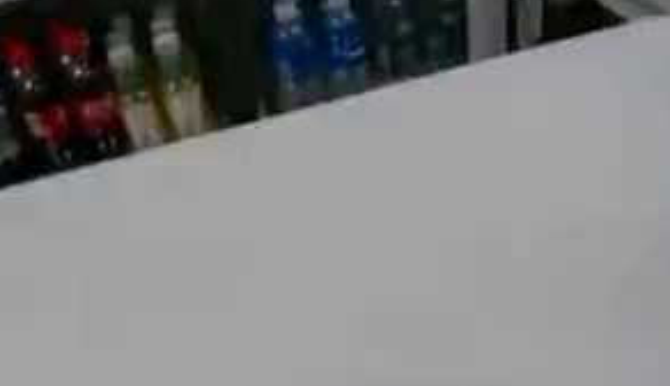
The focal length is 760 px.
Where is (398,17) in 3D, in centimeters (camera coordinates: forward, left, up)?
(117.3, -9.3, 25.9)

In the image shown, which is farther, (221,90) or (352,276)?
(221,90)

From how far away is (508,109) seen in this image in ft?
1.216

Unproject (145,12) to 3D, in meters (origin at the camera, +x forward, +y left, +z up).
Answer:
(1.240, 0.305, 0.286)

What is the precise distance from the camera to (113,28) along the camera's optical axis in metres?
1.189

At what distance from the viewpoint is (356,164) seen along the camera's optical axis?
352mm

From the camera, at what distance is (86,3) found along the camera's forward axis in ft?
4.008

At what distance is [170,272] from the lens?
30.5cm

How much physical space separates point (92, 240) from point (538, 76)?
230mm

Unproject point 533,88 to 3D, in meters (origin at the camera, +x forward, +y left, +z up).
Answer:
(0.383, -0.097, 0.050)

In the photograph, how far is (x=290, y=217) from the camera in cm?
32.5

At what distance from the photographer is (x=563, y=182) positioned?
1.039 feet

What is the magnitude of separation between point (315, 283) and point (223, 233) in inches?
2.23

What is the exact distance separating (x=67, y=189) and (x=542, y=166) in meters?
0.225

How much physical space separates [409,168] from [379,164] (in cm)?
1.5

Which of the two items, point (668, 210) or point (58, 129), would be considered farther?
point (58, 129)

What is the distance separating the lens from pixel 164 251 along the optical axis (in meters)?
0.318

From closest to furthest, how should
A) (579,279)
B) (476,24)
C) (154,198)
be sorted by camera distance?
(579,279) → (154,198) → (476,24)

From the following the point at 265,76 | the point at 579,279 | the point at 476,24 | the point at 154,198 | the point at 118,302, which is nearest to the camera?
the point at 579,279

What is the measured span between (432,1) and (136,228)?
929 mm

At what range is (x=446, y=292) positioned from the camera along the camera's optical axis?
27.2 centimetres

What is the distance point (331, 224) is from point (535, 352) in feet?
0.348

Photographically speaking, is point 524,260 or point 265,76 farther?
point 265,76
